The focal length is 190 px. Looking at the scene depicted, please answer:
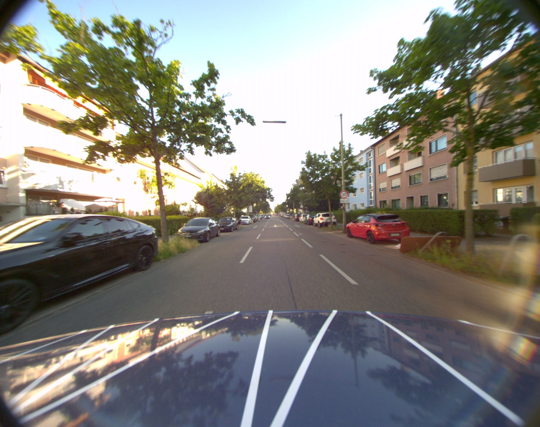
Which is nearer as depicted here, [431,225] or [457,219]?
[457,219]

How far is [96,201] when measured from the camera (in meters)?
17.6

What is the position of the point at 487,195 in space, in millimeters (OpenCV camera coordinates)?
(16599, -1536, 14551)

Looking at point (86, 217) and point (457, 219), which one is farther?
point (86, 217)

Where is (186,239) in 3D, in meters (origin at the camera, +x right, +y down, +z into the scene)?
(-4.80, 1.37, 10.73)

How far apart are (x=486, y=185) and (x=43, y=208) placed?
31.5m

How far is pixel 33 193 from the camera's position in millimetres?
12945

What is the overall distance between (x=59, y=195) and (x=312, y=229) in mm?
21463

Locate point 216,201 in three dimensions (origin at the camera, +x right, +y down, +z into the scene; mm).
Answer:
(-8221, -2110, 28395)

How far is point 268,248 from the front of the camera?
29.7 feet

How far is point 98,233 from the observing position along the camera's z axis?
4.40 meters

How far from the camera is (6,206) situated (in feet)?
36.7

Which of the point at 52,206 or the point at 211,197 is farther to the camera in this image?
the point at 211,197

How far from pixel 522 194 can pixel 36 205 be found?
3307 centimetres

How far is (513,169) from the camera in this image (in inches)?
483

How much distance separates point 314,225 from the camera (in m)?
23.0

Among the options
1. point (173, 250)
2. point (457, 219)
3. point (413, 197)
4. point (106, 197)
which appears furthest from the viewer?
point (413, 197)

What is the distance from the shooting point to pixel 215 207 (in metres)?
27.7

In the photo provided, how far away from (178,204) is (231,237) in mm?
21080

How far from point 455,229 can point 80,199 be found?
26.3m

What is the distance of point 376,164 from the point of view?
29.9m

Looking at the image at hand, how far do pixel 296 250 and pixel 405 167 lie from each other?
2263 centimetres

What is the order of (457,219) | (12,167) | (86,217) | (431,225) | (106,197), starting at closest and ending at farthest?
(457,219)
(431,225)
(12,167)
(86,217)
(106,197)
